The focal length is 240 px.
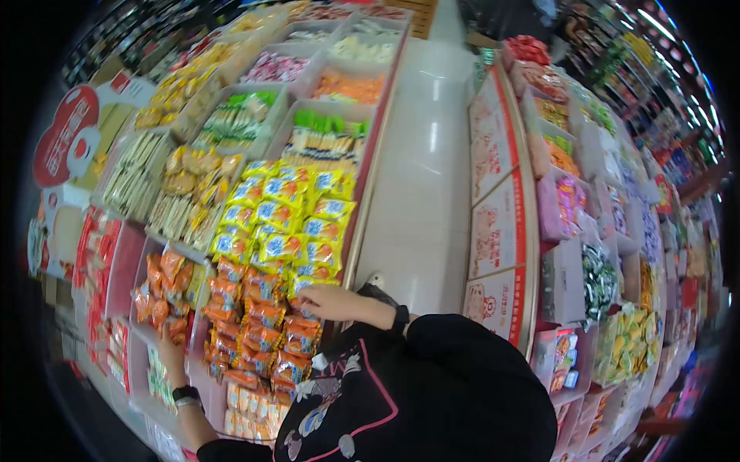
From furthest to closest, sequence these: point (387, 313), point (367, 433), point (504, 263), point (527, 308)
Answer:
1. point (504, 263)
2. point (527, 308)
3. point (387, 313)
4. point (367, 433)

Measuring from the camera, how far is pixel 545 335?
2.007ft

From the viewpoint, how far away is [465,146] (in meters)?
1.76

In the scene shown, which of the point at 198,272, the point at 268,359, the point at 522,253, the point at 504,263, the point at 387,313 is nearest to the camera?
the point at 387,313

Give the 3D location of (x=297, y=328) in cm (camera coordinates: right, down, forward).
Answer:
(-17.8, 21.4, 48.2)

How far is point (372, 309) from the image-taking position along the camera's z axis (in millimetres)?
380

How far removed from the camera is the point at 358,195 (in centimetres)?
72.9

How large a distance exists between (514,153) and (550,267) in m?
0.63

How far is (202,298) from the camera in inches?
16.83

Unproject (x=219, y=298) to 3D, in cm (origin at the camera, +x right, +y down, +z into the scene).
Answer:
(-36.1, 15.1, 44.1)

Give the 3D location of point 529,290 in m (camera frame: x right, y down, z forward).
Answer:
(0.561, 0.212, 0.731)

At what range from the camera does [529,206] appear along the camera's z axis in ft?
2.78

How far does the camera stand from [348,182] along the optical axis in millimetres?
581

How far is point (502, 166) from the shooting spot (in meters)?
1.15

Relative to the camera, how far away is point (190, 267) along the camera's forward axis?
47.7cm

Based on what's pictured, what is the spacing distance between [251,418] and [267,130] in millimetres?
900

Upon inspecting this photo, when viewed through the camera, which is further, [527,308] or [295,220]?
[527,308]

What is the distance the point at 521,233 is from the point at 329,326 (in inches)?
33.61

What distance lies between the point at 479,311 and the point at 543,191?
0.68m

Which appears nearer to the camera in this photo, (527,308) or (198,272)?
(198,272)

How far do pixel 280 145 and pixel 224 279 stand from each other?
47.1cm

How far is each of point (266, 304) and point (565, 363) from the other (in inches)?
39.96

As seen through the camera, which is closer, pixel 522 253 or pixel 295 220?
pixel 295 220
